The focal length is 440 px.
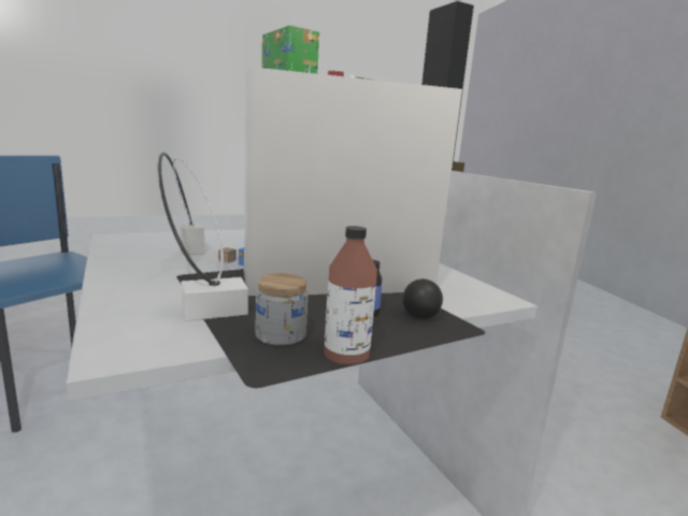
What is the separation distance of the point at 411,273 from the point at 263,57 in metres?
0.532

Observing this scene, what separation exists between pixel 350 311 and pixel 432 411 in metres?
0.939

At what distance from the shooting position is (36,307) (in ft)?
7.738

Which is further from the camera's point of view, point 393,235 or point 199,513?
point 199,513

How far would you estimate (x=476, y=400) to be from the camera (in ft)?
4.021

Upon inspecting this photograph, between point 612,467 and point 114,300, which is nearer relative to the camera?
point 114,300

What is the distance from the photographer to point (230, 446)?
143.4 cm

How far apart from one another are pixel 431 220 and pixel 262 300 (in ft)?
1.404

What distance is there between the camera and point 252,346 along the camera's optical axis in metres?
0.666

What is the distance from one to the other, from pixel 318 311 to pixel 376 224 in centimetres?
21.6

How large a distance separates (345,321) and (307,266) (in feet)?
0.932

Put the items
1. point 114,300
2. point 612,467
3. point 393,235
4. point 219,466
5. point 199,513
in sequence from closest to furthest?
1. point 114,300
2. point 393,235
3. point 199,513
4. point 219,466
5. point 612,467

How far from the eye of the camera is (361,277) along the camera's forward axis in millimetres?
602

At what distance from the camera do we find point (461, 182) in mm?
1225

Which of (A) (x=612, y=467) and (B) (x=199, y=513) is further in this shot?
(A) (x=612, y=467)

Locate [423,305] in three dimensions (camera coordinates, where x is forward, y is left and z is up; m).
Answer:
(0.777, -0.140, -0.085)

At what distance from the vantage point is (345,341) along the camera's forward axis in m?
0.626

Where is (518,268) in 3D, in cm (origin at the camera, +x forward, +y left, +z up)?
(106.8, -42.5, -2.5)

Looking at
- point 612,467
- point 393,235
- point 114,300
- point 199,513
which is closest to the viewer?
point 114,300

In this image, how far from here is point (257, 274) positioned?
862 millimetres

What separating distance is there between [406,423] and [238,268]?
34.97 inches

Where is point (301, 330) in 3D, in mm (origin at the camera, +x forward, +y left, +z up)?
(680, 66, -112)

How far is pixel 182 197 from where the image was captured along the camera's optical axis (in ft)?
3.581
